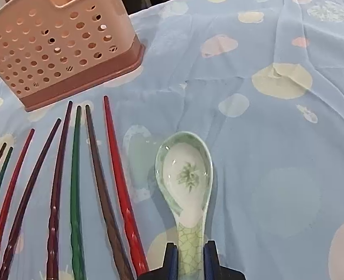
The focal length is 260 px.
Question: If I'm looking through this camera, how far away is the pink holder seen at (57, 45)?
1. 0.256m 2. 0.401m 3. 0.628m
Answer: 1. 0.256m

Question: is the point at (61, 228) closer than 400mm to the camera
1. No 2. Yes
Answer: 2. Yes

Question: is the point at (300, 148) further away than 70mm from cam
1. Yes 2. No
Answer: 1. Yes

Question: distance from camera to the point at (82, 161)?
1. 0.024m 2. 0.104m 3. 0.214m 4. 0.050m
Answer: 3. 0.214m

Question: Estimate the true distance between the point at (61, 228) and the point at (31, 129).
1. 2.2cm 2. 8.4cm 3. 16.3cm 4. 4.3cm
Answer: 3. 16.3cm

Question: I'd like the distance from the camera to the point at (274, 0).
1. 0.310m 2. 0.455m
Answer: 1. 0.310m

